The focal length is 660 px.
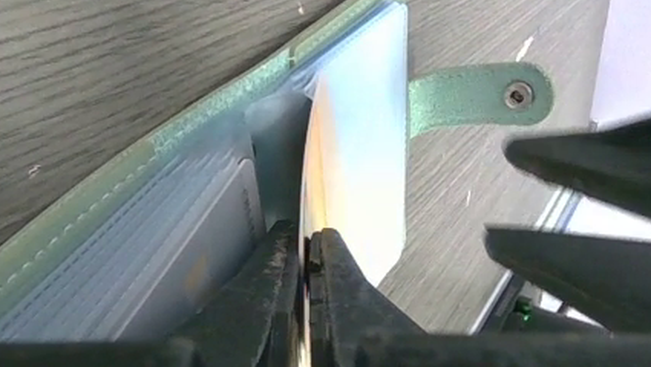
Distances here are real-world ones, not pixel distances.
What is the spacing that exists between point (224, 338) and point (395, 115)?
12.8 centimetres

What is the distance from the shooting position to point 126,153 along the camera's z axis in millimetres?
115

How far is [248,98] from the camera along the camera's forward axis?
13.8 centimetres

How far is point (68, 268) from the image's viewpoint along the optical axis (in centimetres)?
10.6

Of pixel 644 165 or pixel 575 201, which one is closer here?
pixel 644 165

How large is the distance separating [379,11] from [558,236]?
3.28 inches

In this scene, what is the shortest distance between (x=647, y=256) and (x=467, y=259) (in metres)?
0.16

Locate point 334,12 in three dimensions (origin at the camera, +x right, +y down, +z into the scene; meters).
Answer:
(0.002, -0.043, 0.163)

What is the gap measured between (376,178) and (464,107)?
41 mm

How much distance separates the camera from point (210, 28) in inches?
5.06

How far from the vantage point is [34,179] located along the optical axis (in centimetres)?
10.1

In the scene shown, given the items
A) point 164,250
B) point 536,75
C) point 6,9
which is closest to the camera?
point 6,9

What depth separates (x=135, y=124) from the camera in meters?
0.12

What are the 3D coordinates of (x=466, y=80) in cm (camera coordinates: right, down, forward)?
(4.4, -3.3, 20.7)

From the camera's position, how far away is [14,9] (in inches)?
3.59

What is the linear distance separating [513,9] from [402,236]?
14.8 cm

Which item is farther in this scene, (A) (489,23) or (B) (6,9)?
(A) (489,23)

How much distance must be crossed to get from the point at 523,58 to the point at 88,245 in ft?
0.96

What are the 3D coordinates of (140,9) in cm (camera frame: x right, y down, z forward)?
(-3.2, -3.0, 11.2)

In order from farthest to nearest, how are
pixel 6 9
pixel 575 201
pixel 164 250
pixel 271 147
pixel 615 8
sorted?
pixel 575 201 → pixel 615 8 → pixel 271 147 → pixel 164 250 → pixel 6 9

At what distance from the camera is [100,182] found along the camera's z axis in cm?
11.2

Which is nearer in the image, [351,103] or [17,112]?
[17,112]

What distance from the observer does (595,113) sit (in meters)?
0.65
